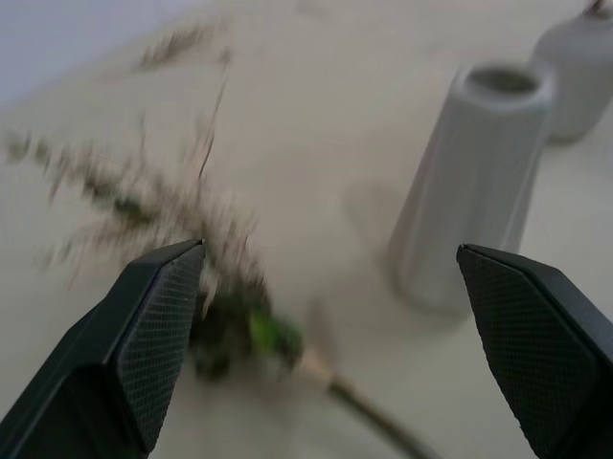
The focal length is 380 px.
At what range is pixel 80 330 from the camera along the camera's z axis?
6.2cm

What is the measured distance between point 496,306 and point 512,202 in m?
0.103

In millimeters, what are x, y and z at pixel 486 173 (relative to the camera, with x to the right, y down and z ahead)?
(78, -25, 164)

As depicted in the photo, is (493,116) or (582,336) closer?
(582,336)

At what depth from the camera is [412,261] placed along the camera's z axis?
0.209m

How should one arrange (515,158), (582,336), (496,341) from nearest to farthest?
(582,336) → (496,341) → (515,158)

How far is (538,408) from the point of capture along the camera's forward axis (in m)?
0.069

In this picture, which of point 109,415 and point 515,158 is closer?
point 109,415

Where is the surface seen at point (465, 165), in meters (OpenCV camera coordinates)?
(0.070, -0.029, 0.167)

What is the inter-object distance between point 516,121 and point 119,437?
16.9 cm

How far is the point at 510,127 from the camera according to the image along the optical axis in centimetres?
15.4

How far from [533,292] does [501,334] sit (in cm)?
1.6

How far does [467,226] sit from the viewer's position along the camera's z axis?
0.183 m

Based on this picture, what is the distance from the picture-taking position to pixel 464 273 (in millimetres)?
103

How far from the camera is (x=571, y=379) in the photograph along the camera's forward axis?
0.061 metres

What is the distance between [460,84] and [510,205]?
59 millimetres

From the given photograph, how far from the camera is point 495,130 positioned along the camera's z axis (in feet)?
0.512

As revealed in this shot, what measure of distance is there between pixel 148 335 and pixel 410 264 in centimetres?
16.5

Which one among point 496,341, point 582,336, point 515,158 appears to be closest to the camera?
point 582,336

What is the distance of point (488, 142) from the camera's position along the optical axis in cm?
15.7

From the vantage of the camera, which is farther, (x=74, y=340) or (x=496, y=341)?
(x=496, y=341)

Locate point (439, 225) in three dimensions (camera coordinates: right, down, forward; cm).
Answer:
(6.7, -0.3, 19.1)
